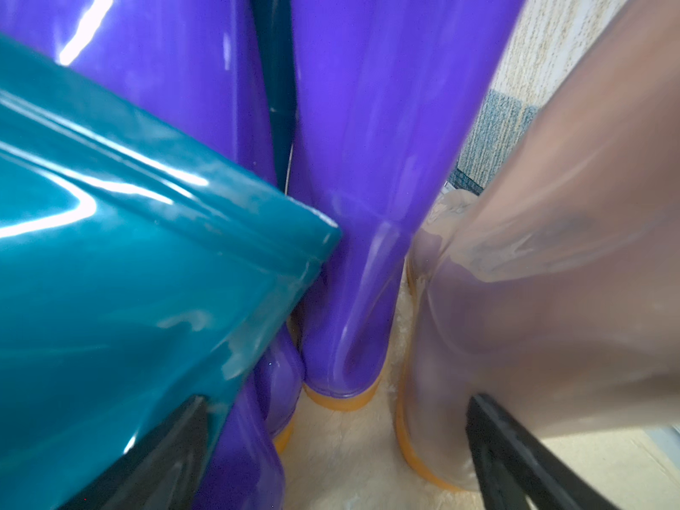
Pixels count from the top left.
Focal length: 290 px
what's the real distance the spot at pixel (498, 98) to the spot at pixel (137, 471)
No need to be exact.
16 inches

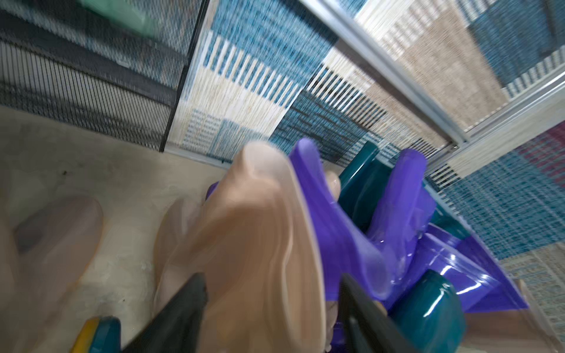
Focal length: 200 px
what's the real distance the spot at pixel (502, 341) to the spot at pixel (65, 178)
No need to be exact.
31 inches

